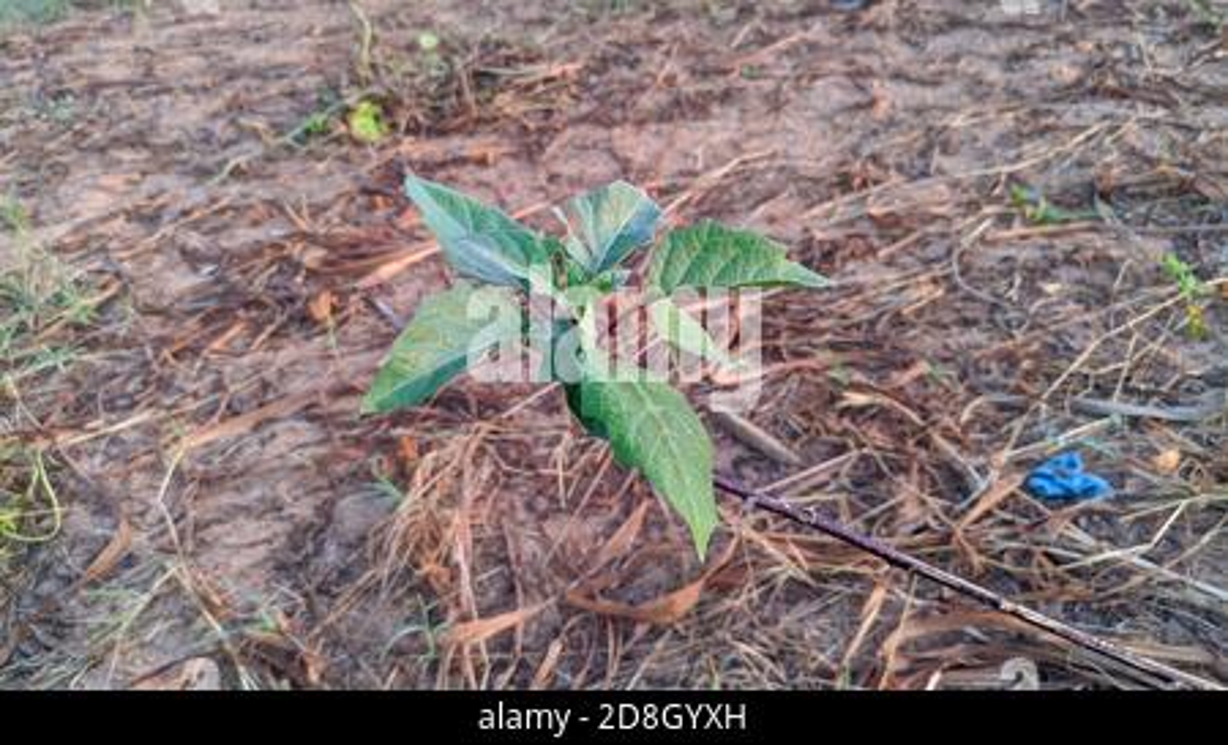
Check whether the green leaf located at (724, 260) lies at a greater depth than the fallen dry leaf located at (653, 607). no
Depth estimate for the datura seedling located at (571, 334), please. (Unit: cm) ~63.1 centimetres
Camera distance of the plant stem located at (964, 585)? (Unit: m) ~0.670 metres
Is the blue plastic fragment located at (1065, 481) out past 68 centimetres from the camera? yes
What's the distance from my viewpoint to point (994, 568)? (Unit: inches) ~36.3 inches
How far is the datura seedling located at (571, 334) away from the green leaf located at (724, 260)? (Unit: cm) ~7.4 centimetres
